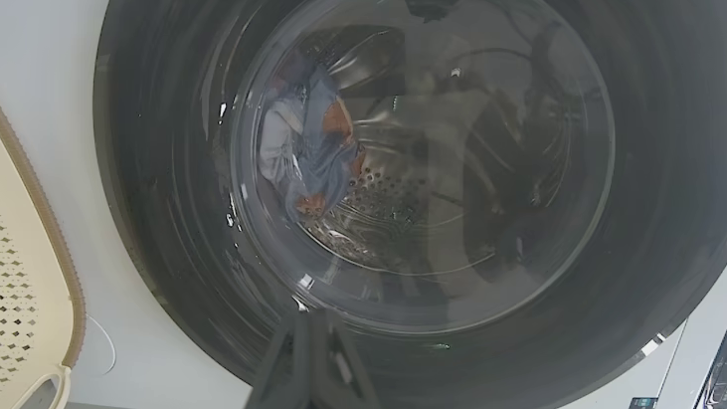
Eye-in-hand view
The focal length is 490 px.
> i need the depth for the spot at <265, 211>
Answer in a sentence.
In camera coordinates, the spot at <265, 211> has a depth of 45.2 cm.
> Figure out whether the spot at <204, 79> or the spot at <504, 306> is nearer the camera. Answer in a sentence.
Of the spot at <504, 306> and the spot at <204, 79>, nearest the camera position is the spot at <204, 79>.
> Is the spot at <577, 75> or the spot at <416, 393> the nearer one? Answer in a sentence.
Of the spot at <577, 75> and the spot at <416, 393>, the camera is closer to the spot at <577, 75>.
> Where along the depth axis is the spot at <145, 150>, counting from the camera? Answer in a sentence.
The camera is separated from the spot at <145, 150> by 36.5 cm.
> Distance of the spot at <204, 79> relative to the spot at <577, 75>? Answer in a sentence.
The estimated distance from the spot at <204, 79> to the spot at <577, 75> is 26.5 cm.
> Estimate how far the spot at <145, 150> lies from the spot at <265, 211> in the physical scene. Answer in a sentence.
The straight-line distance between the spot at <265, 211> and the spot at <145, 150> is 12.4 cm.
